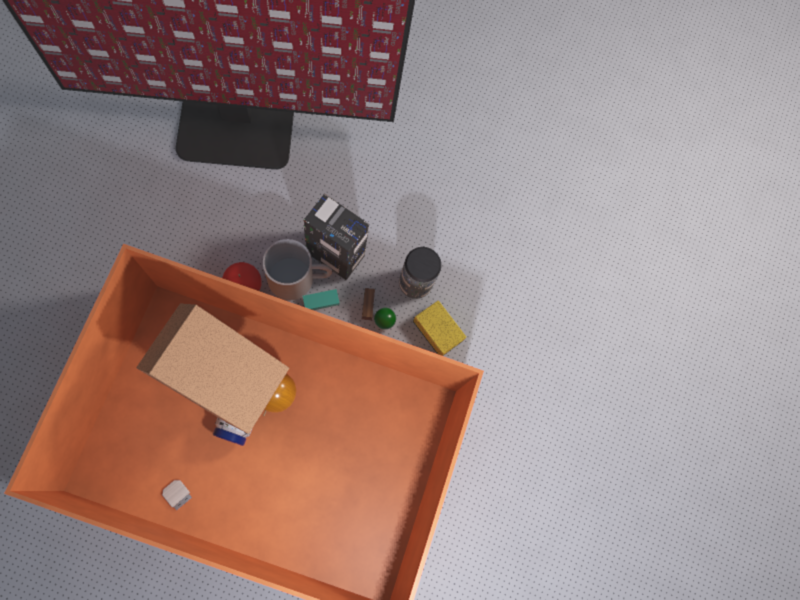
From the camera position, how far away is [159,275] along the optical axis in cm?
124.1

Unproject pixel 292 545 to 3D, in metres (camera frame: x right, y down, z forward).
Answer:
(-0.186, 0.424, 1.246)

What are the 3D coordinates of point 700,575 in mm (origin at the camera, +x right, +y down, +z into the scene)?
(541, 496, 1301)

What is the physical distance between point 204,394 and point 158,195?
498 millimetres

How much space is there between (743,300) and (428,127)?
723 mm

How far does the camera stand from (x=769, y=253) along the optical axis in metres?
1.479

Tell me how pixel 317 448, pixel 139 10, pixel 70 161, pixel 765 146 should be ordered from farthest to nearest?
pixel 765 146 > pixel 70 161 > pixel 317 448 > pixel 139 10

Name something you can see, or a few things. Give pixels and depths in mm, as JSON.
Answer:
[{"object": "sponge", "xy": [439, 328], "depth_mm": 1336}, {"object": "ball", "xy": [385, 318], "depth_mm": 1326}]

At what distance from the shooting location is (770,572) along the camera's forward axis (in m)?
1.314

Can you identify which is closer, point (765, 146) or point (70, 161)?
point (70, 161)

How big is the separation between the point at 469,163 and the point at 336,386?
20.72 inches

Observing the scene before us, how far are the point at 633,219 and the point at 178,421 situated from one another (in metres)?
0.966

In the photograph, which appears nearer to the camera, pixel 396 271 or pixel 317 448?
pixel 317 448

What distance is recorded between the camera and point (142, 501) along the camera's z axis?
1242 millimetres

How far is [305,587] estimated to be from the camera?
1098mm

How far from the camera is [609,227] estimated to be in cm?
146.0

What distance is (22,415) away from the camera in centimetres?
126.2

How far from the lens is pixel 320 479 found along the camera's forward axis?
1279 mm
